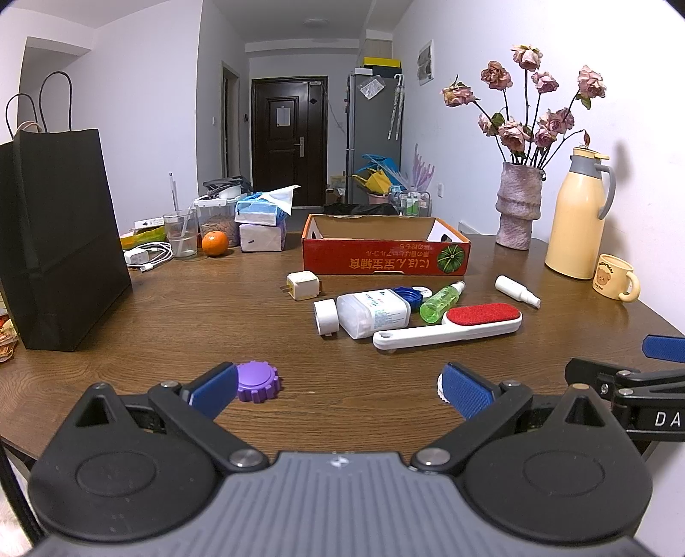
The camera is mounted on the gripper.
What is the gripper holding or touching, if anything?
The gripper isn't holding anything.
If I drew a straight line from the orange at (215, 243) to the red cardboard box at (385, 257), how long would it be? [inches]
15.2
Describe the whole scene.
A brown wooden table in a white-walled room holds assorted household items, including a black bag, a shallow box, bottles, a brush, a mug and a vase of dried-looking pink flowers. A gripper with blue pads reaches in from the bottom of the view. Behind the table, a hallway leads to a dark door, with a grey refrigerator to its right.
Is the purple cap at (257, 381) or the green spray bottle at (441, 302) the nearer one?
purple cap
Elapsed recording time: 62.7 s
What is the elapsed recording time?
The elapsed recording time is 62.7 s.
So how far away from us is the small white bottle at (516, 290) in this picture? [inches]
20.3
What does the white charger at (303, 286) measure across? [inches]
2.1
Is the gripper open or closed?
Wide open.
